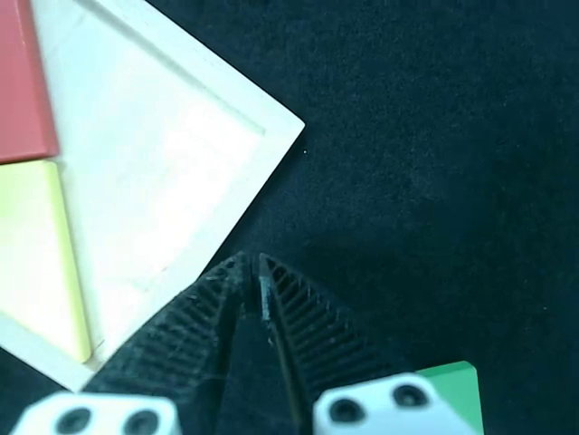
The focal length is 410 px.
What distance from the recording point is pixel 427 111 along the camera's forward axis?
6.44 inches

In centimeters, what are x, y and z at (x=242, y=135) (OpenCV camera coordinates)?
(-2.1, -3.1, 15.6)

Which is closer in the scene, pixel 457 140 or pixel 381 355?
pixel 381 355

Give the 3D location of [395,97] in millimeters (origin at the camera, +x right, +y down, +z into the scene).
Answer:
(38, -47, 161)

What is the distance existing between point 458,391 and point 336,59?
13.7 cm

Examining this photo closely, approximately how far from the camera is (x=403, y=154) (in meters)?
0.16

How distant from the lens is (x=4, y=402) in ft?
0.48

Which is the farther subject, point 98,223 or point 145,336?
point 98,223

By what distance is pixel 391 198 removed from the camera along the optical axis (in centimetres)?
16.3

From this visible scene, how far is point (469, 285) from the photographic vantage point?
16.7cm

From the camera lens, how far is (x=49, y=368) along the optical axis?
0.15 m

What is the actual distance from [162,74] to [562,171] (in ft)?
0.55

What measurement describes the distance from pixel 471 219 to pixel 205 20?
13.1 centimetres

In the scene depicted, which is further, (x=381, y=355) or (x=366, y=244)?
(x=366, y=244)

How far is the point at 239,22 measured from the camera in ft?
0.51

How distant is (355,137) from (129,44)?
9.1cm

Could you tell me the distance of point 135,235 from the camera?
15.7 centimetres

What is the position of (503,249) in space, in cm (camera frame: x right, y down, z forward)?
(8.5, 1.3, 16.9)

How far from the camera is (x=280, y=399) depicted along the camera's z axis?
0.522ft

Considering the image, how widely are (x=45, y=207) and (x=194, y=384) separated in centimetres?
10.5

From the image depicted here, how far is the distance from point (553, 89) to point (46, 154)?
202 millimetres
